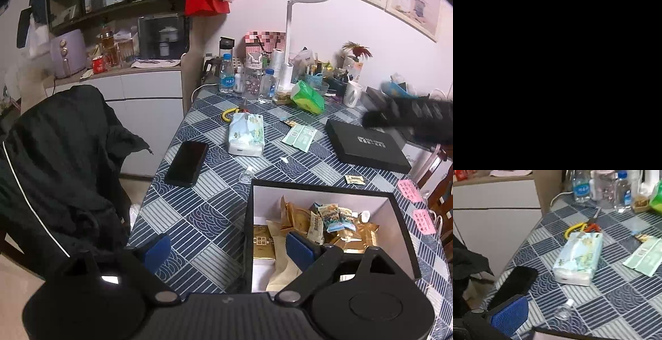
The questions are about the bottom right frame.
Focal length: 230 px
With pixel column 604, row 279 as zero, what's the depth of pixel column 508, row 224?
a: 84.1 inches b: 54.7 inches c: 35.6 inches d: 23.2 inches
d
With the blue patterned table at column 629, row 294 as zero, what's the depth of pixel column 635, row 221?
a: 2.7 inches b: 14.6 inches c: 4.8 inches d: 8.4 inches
d
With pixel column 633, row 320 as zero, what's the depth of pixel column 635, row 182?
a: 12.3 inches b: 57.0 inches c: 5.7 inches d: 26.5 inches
a
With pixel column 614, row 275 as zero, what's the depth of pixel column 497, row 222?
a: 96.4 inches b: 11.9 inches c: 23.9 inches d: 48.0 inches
c
